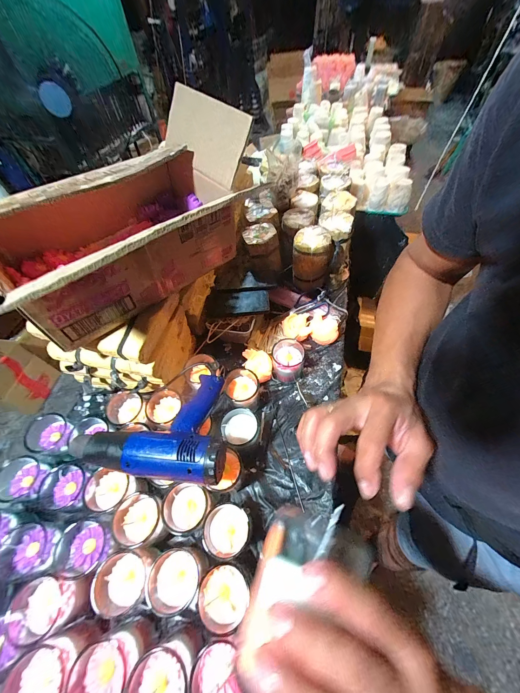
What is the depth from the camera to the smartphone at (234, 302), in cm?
65.4
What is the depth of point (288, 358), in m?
0.57
